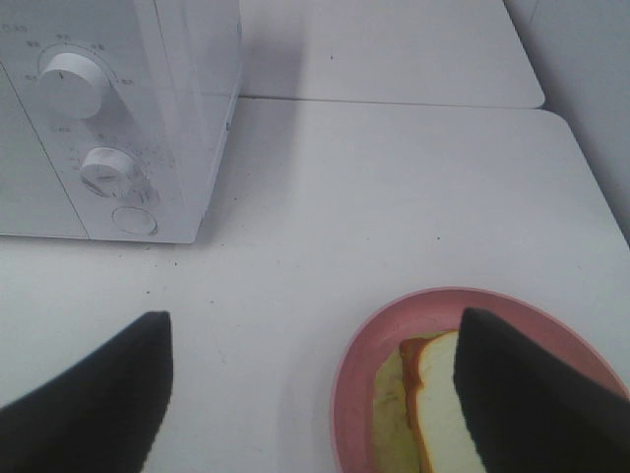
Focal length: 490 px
**Question:** In the camera view, is neither 'the gripper is right of the sandwich at (433, 404)' nor 'the sandwich at (433, 404) is left of the gripper' false?
**Answer:** No.

**Question:** Suppose a robot must pull the sandwich at (433, 404), not push it, so it ends up further off-centre in the image. Which side of the sandwich at (433, 404) should the gripper hold, right or left?
**Answer:** Right.

**Question:** Would nudging the camera leftward bring the plate at (443, 306) closer to the middle of the view?
**Answer:** No.

